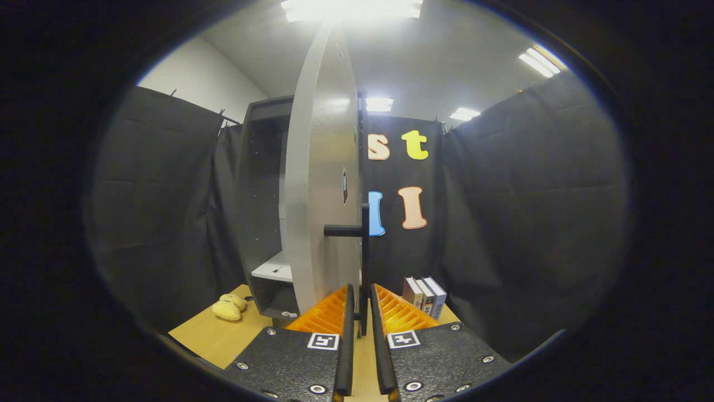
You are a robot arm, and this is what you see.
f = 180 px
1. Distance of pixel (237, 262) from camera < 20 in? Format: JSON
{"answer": false}
